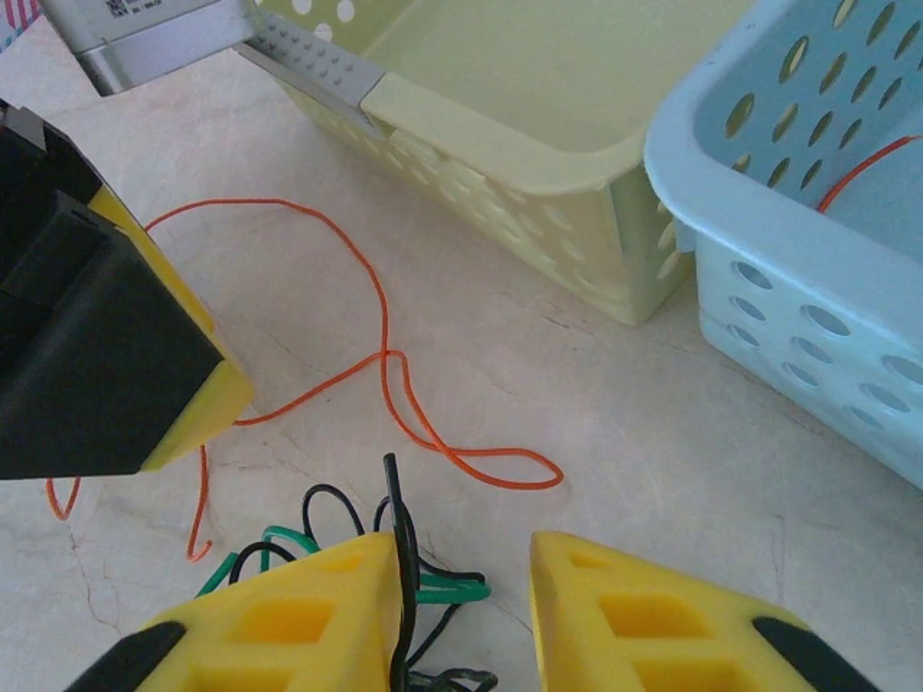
What advance is still needed to bring the fingertips level with the light green perforated plastic basket near x=511, y=107? Give it in centimeters. Answer in a sentence.
Ignoring sideways offset, the light green perforated plastic basket near x=511, y=107 is ahead of the fingertips along the gripper's pointing direction by 17.2 cm.
What's the sideways correction so the jaws line up with the blue basket near x=812, y=296? Give it in centimeters. Answer in a sentence.
Measured sideways from the fingers, the position of the blue basket near x=812, y=296 is 4.6 cm right.
I need to center on the light green perforated plastic basket near x=511, y=107. Shift left or right? Answer in a sentence.
The light green perforated plastic basket near x=511, y=107 lies to the gripper's right.
How should the TCP move vertically in its camera image, up or down, to point straight at the light green perforated plastic basket near x=511, y=107? Answer in a sentence.
For the jaws to point directly at the light green perforated plastic basket near x=511, y=107, the camera frame direction is up.
wrist cam: the blue basket near x=812, y=296 above or below the jaws' center line, how far
Give it in centimeters. Answer in a sentence.
Seen from the wrist camera, the blue basket near x=812, y=296 sits off the gripper axis vertically, at 4.6 cm up.
